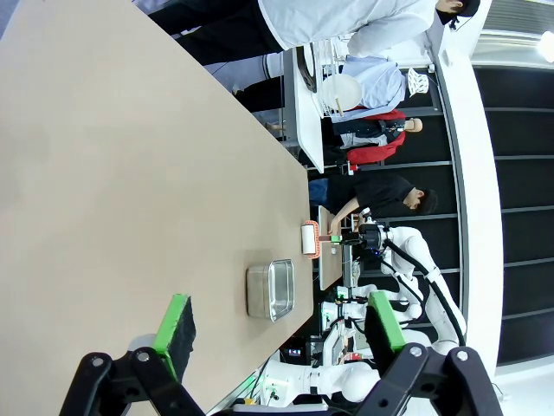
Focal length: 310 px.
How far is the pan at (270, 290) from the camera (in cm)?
62.0
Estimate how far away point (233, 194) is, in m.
0.606
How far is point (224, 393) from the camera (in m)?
0.500
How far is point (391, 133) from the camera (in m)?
2.788
